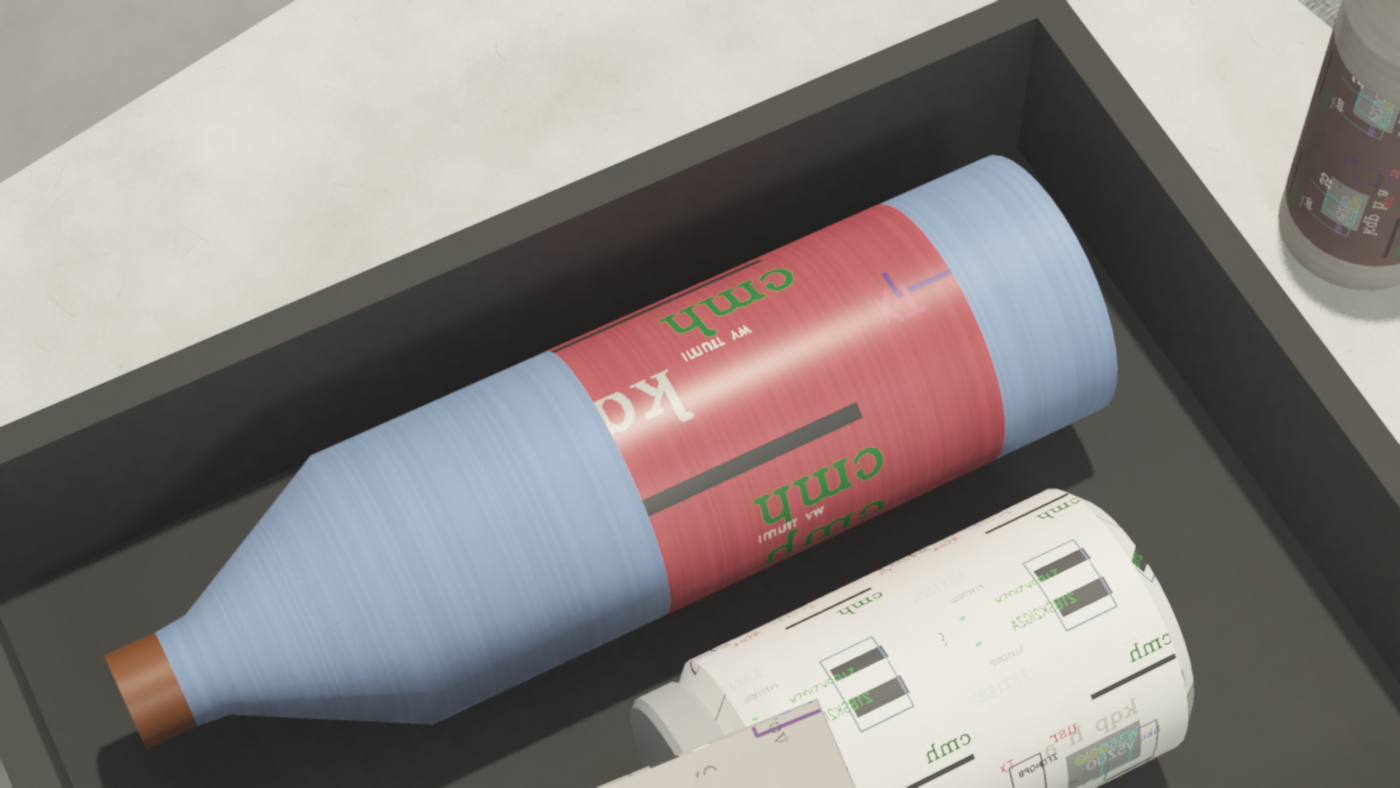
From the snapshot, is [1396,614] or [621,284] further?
[621,284]

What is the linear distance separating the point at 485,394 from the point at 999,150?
0.761 ft

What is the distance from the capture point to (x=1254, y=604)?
0.85m

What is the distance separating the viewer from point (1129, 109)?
0.86 meters

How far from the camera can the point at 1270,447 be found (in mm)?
855

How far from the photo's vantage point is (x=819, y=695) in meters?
0.75

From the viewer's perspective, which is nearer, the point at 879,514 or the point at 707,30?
the point at 879,514

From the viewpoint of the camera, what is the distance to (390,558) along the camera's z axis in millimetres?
770

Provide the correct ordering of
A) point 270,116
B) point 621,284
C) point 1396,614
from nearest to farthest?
point 1396,614 < point 621,284 < point 270,116

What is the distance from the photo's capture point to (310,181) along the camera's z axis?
0.94m

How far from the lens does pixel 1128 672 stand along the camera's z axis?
0.76 m

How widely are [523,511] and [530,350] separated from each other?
127 mm

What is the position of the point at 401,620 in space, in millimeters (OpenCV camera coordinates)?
(-84, 64, 770)

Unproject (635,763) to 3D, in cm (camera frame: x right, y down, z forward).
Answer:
(-2.0, 11.3, 82.9)

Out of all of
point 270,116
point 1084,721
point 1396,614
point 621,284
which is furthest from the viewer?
point 270,116

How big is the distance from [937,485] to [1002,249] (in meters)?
0.08

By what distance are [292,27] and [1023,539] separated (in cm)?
35.7

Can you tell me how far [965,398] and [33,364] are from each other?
1.037 feet

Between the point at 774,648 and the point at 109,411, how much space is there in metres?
0.21

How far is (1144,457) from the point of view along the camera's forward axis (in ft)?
2.89

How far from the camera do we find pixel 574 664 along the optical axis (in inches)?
33.32

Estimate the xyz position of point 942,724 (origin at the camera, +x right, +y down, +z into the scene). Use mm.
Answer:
(67, 91, 749)

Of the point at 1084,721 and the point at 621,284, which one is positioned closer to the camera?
the point at 1084,721
